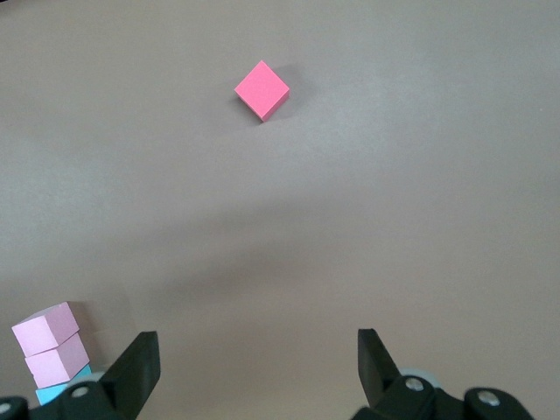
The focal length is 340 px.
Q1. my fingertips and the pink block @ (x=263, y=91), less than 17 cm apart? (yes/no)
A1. no

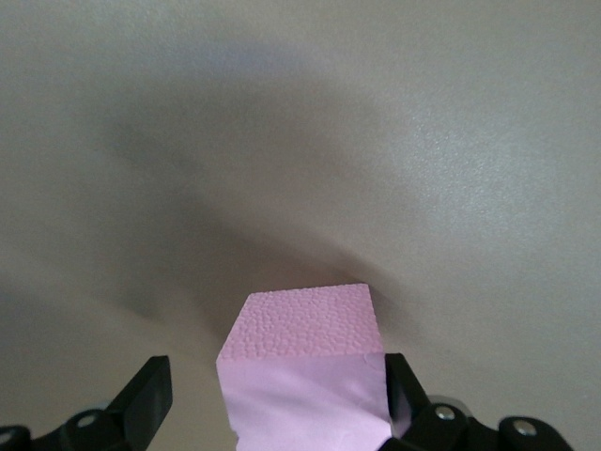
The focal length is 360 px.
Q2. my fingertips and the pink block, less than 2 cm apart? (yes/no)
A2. no

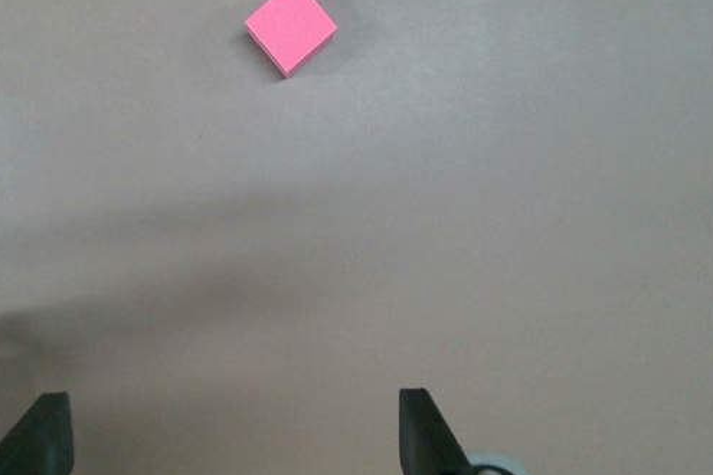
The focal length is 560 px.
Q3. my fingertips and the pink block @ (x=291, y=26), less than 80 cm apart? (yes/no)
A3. yes

